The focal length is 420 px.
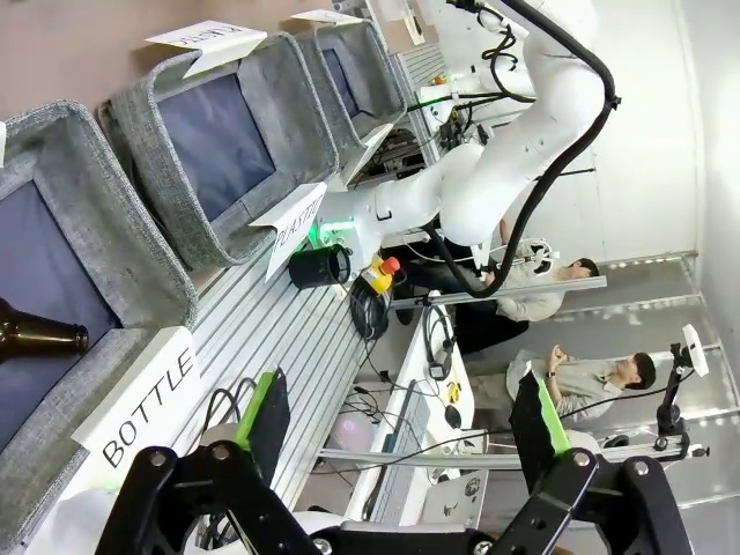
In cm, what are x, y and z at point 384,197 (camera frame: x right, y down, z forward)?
(5.0, -18.7, 86.1)

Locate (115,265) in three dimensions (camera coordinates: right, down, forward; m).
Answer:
(-0.215, -0.019, 0.325)

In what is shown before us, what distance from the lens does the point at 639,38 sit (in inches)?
74.88

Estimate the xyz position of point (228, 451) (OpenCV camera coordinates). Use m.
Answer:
(-0.034, 0.042, 0.098)

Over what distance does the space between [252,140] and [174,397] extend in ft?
1.251

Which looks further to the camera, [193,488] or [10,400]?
[10,400]

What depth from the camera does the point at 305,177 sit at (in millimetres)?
597

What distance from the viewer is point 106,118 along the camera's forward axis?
13.69 inches

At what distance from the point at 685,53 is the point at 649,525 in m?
3.098

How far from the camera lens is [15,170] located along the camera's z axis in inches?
10.48

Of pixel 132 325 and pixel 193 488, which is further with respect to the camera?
pixel 132 325

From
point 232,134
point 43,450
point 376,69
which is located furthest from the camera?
point 376,69

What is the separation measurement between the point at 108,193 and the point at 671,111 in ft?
10.115

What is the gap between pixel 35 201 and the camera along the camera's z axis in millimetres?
288

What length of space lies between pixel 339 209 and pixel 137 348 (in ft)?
2.010

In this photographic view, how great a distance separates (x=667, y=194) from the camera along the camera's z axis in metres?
2.384

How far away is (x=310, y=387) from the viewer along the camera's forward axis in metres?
0.788

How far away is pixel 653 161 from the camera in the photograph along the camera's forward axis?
7.574 feet

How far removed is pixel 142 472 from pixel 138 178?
1.173ft

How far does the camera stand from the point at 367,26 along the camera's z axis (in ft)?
2.343

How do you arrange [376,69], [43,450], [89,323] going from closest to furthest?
[43,450] < [89,323] < [376,69]

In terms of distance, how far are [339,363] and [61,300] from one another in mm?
658
